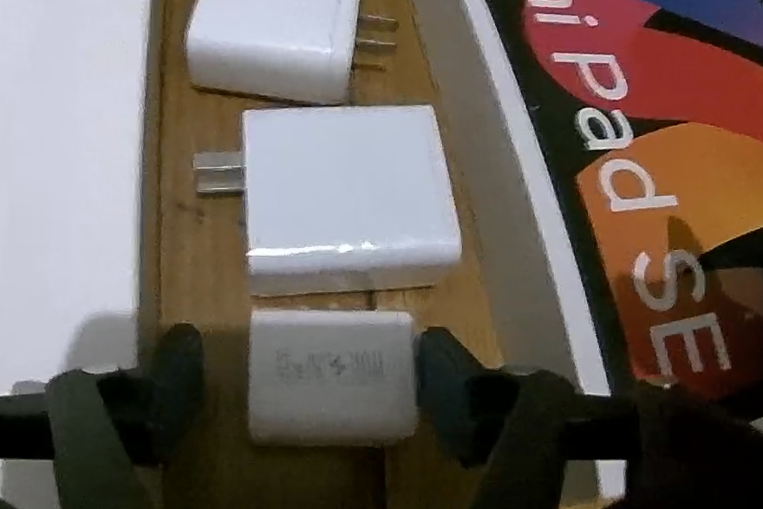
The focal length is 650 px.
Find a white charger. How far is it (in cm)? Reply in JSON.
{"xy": [348, 192], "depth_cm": 17.5}
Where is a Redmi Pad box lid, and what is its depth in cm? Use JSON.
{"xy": [632, 86], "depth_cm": 18.8}
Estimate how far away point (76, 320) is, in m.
0.149
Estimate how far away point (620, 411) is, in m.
0.088
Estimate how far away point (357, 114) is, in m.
0.188
